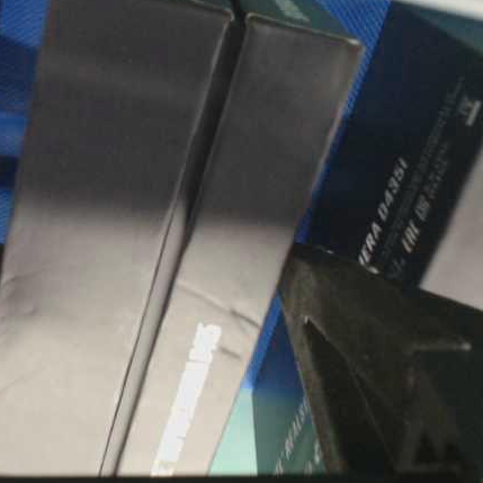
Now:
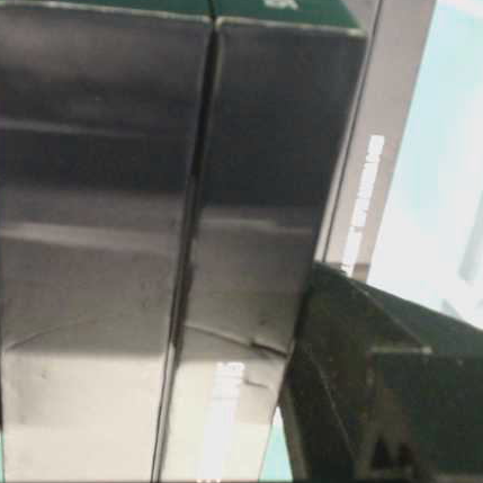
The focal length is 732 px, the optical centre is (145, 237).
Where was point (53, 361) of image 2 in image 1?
moved
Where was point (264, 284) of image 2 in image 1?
moved
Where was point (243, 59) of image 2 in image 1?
moved
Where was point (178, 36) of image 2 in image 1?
moved
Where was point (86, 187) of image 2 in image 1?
moved
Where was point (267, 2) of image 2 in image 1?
moved
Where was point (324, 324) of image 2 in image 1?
on the gripper
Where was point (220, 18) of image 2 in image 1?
moved
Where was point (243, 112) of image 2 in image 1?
moved
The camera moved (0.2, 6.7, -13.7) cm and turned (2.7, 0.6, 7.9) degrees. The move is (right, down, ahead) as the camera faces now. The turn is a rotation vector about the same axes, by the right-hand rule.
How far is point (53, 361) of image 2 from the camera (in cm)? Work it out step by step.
In image 1: it moved, so can't triangulate
Estimated depth ≈ 12.8 cm
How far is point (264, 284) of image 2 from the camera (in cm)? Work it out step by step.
In image 1: it moved, so can't triangulate
Estimated depth ≈ 12.0 cm
